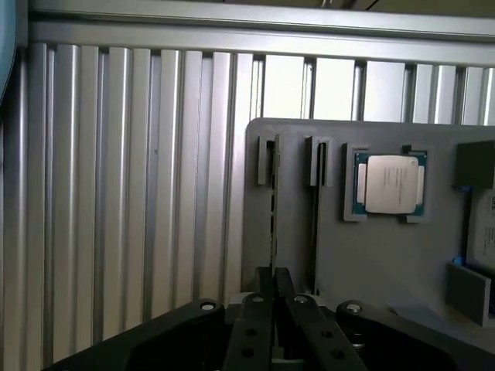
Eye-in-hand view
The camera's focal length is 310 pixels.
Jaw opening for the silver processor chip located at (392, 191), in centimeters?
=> The breadth of the silver processor chip located at (392, 191) is about 3.8 centimeters.
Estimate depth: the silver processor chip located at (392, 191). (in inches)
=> The distance from the camera to the silver processor chip located at (392, 191) is 8.7 inches.
